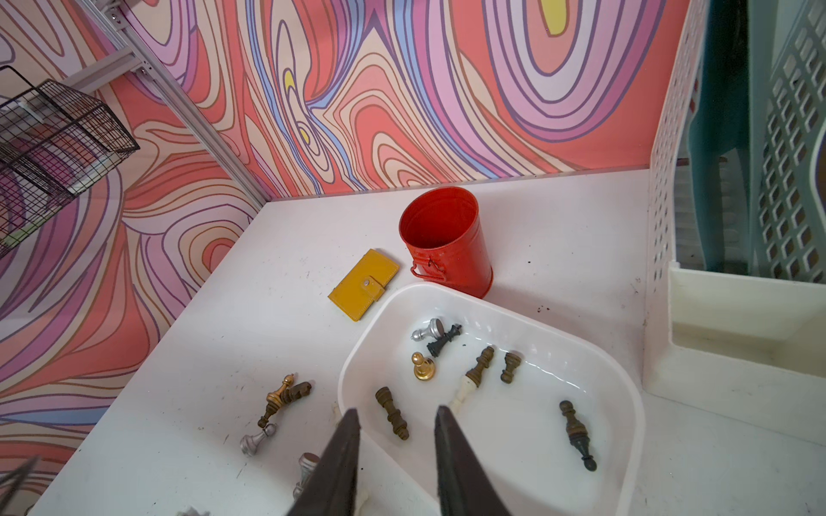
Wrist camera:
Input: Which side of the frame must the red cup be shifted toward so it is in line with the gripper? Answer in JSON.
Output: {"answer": "left"}
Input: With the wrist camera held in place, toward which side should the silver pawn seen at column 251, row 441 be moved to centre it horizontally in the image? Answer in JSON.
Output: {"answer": "right"}
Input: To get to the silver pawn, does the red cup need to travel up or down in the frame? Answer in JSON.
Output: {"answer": "down"}
